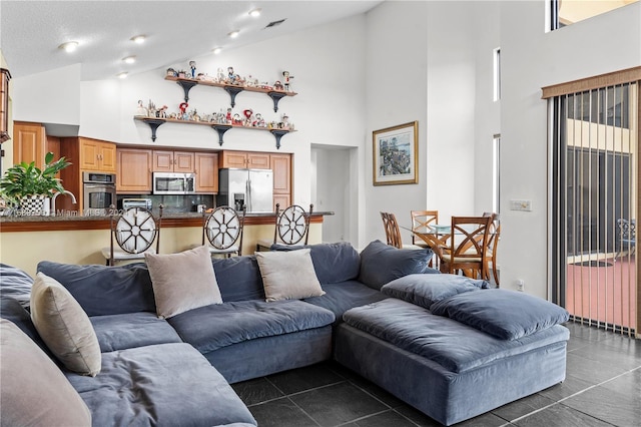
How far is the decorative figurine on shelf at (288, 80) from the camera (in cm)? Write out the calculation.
Edges: (287, 70), (288, 91)
True span ≈ 37.3 cm
Apparent span = √((288 − 287)² + (91 − 70)²) = 21 px
Focal length ≈ 430 px
Depth = focal length × true span ÷ apparent span = 430 × 37.3 ÷ 21 = 763.8 cm
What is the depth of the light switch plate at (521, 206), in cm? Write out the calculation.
Edges: (509, 205), (531, 206)
True span ≈ 22.4 cm
Apparent span = √((531 − 509)² + (206 − 205)²) = 22 px
Depth = focal length × true span ÷ apparent span = 430 × 22.4 ÷ 22 = 437.8 cm
